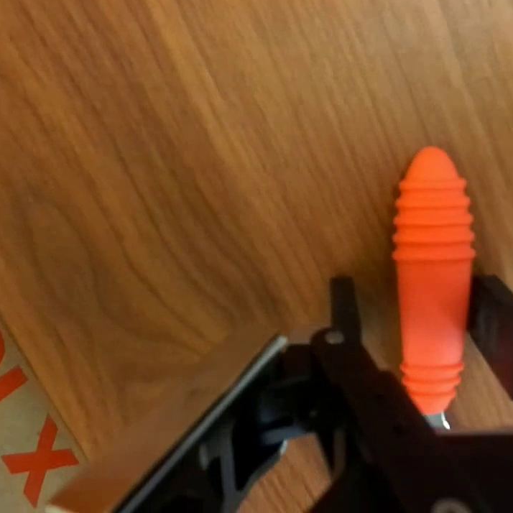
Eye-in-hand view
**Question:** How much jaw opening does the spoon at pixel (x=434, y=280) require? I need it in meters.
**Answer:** 0.022m.

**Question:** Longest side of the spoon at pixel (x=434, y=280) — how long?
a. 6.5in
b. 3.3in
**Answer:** b. 3.3in

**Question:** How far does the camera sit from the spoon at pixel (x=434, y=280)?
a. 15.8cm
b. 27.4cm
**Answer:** a. 15.8cm

